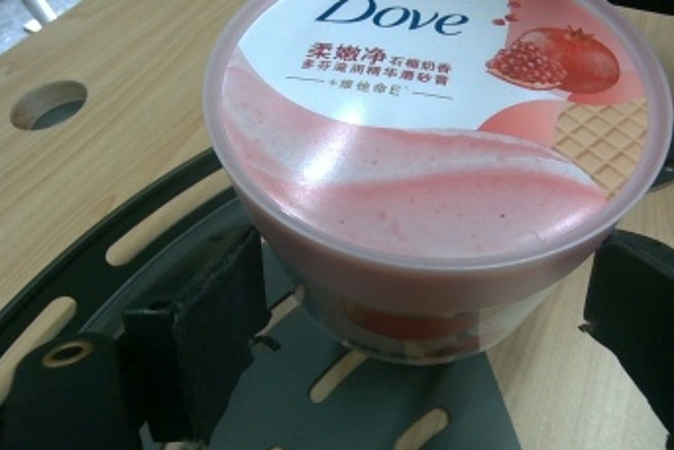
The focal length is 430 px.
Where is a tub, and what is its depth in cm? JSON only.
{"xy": [433, 168], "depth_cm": 6.7}
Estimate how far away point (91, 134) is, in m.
0.268
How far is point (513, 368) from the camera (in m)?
0.175
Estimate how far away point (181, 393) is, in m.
0.065
